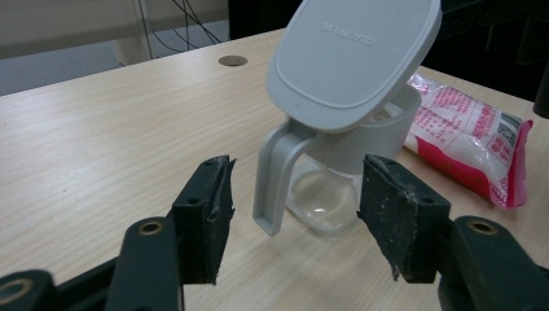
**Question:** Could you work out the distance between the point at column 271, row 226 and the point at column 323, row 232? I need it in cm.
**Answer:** 4.9 centimetres

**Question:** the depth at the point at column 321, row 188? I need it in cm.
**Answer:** 25.0 centimetres

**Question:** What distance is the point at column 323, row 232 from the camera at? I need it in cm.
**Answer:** 21.3 centimetres

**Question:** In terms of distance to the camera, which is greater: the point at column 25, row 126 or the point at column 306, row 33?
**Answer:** the point at column 25, row 126

